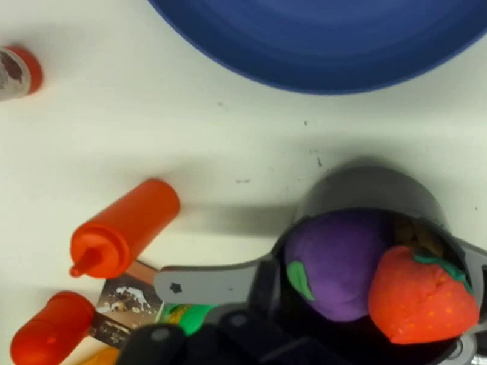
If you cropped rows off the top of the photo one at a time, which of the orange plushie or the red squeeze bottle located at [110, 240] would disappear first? The red squeeze bottle
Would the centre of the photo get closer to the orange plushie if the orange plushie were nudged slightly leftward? Yes
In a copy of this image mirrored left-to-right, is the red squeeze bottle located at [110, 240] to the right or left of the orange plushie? Right
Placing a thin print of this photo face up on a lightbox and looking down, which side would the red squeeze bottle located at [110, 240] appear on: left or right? Left
